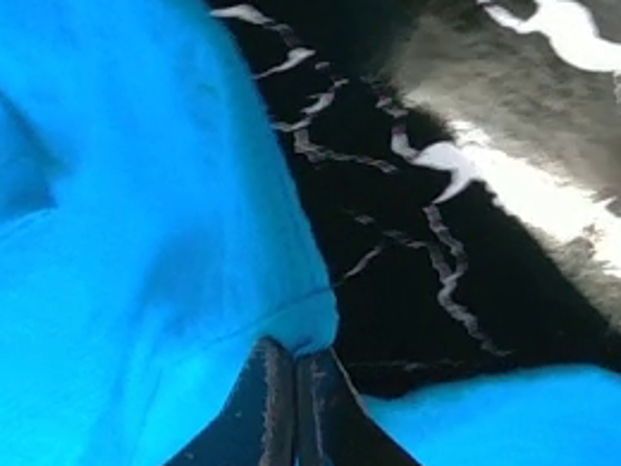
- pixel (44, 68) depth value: 17.8 centimeters
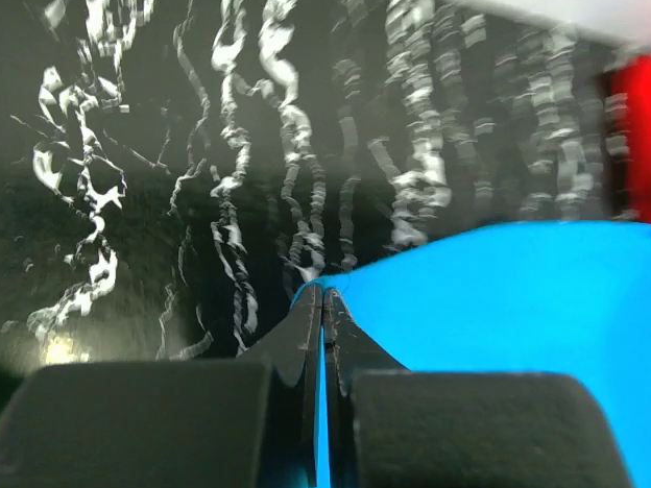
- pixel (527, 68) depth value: 44.8 centimeters
